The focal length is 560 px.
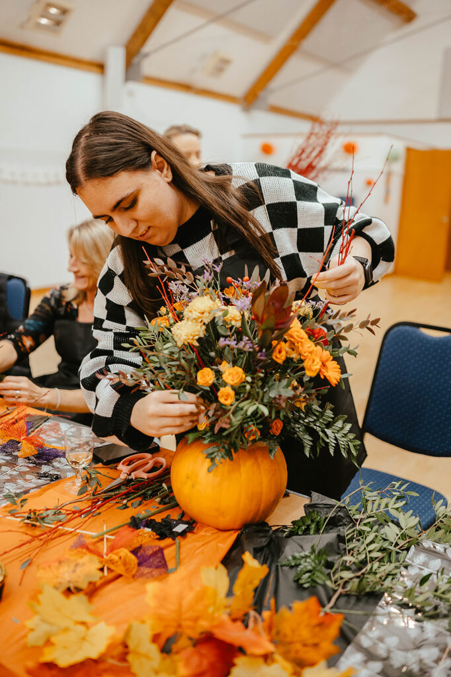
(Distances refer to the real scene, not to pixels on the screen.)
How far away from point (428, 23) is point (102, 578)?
7624 millimetres

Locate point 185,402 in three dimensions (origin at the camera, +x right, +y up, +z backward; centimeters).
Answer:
(-7, -11, -92)

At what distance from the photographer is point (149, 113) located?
770 centimetres

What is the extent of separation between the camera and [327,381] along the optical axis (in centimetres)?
123

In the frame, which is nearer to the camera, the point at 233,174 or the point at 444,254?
the point at 233,174

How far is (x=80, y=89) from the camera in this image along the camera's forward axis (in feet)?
21.8

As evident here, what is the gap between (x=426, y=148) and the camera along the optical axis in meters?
9.30

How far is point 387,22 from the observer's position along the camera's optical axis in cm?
707

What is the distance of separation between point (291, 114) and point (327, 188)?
5.18 ft

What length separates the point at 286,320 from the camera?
80 cm

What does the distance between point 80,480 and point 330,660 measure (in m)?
0.63

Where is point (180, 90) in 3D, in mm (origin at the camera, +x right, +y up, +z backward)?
(-644, 3583, -8047)

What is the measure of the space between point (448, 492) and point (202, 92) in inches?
294

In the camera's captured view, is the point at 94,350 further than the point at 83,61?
No

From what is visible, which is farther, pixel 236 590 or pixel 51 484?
pixel 51 484

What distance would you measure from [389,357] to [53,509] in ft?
3.88

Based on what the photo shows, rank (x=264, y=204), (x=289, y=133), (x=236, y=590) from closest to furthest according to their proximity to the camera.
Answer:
(x=236, y=590) → (x=264, y=204) → (x=289, y=133)

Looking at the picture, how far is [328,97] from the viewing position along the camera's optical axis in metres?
8.59

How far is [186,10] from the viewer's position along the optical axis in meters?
6.65

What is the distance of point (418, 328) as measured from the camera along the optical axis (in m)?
1.84

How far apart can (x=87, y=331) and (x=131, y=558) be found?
1.45 metres

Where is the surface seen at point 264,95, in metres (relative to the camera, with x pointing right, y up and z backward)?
(0.65, 3.99, -9.16)

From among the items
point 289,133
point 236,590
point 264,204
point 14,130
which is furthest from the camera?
point 289,133
